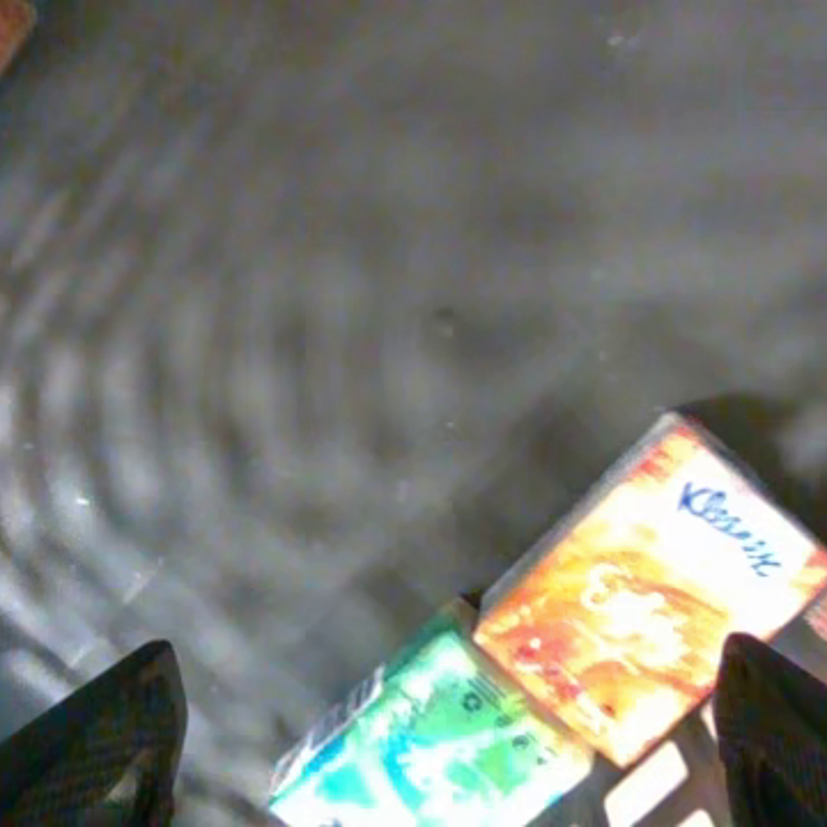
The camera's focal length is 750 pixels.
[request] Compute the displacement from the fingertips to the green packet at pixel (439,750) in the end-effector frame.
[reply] Travel 0.003 m left, 0.089 m down and 0.063 m forward.
